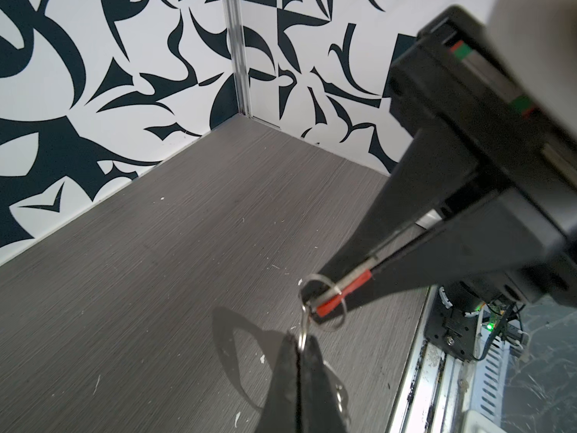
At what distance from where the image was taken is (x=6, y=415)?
14.97 inches

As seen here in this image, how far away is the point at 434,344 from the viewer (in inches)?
16.57

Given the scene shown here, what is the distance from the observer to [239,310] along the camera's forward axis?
0.463 m

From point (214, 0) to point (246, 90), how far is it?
9.63 inches

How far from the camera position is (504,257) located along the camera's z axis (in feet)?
0.229

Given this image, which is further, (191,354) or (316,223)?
(316,223)

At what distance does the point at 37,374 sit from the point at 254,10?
2.810 ft

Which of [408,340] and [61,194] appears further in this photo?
[61,194]

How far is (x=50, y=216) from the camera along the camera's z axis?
587 millimetres

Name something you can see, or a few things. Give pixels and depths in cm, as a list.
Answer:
- silvery key (354,274): 9.0 cm

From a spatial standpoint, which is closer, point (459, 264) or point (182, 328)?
point (459, 264)

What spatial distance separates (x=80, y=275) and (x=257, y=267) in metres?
0.337

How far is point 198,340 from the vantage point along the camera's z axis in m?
0.434

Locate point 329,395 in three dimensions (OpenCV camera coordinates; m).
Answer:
(0.011, 0.042, 0.067)

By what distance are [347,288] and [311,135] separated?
797 millimetres

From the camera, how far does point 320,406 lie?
2.50 inches

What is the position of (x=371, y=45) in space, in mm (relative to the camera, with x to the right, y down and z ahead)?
(196, -373, 580)

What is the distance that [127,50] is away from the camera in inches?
22.56
